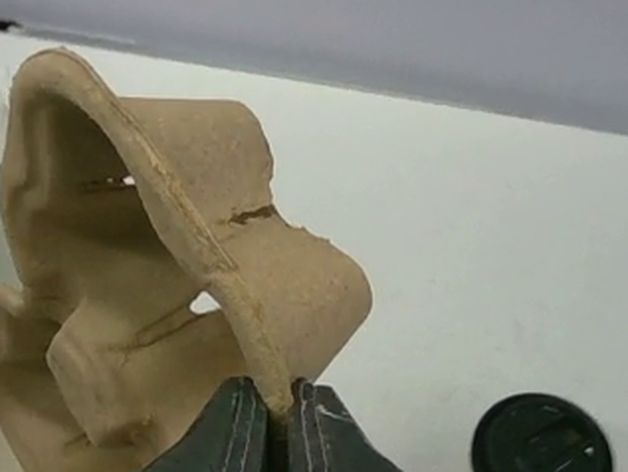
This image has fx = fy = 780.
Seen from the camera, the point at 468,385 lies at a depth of 631mm.
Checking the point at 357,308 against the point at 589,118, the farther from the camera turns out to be the point at 589,118.
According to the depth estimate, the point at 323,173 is 785mm from the camera.
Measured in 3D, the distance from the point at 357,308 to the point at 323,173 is 627mm.
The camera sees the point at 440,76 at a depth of 816mm.
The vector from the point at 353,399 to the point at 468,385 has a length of 93mm.
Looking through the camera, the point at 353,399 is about 632mm away.
